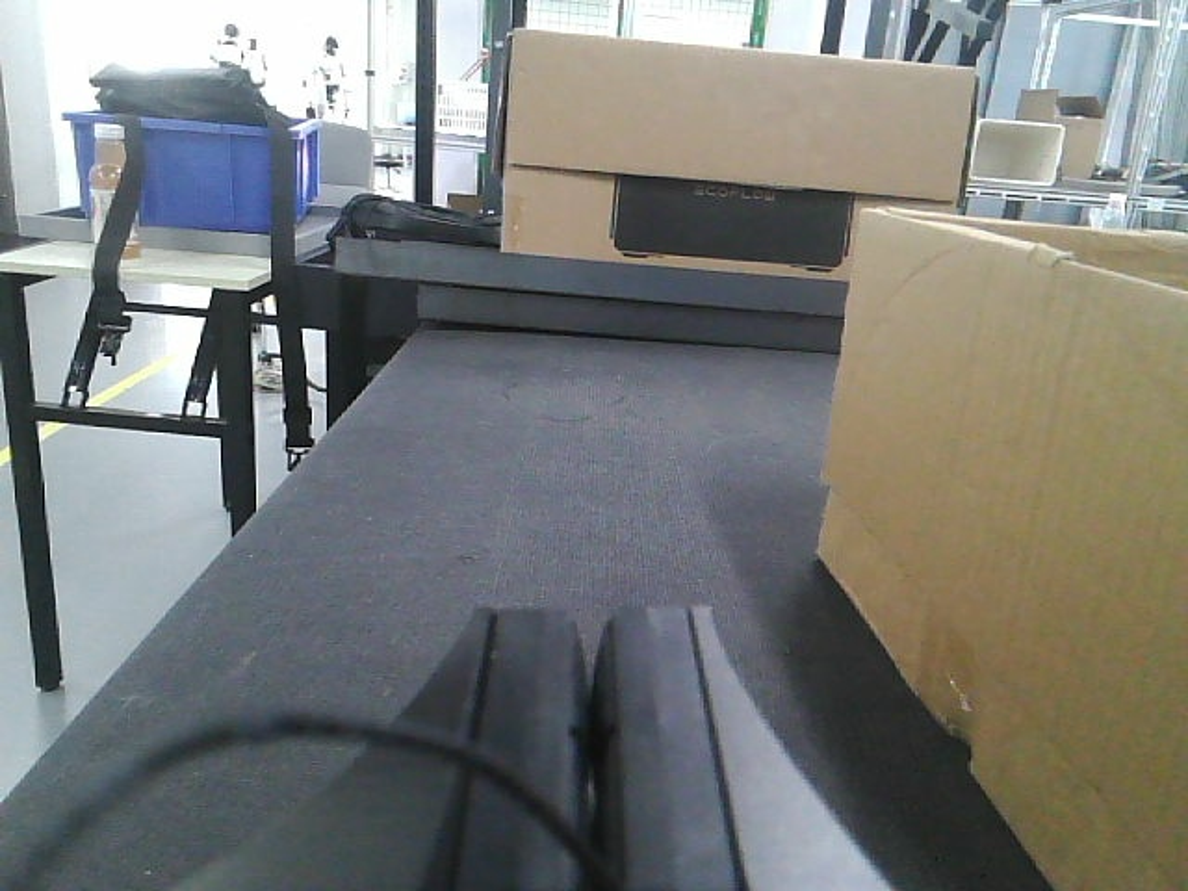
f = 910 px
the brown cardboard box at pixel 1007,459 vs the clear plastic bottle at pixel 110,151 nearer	The brown cardboard box.
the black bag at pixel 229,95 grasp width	3.0 in.
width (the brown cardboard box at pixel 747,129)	9.2 in.
